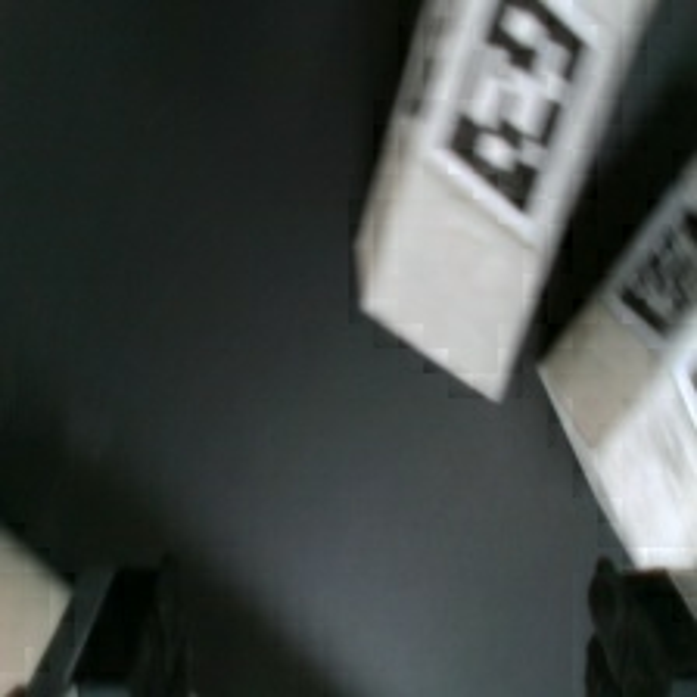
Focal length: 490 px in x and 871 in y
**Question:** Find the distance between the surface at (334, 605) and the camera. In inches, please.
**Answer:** Close to 5.6in.

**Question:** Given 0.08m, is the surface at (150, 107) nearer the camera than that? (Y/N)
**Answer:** N.

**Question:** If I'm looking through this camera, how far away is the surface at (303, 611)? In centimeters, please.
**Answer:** Approximately 14.2cm.

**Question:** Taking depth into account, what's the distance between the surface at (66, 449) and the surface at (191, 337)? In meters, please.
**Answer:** That's roughly 0.038m.

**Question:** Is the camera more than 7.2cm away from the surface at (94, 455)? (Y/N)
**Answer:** Y.

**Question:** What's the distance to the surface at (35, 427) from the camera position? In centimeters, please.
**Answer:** The surface at (35, 427) sits about 12.8cm away.

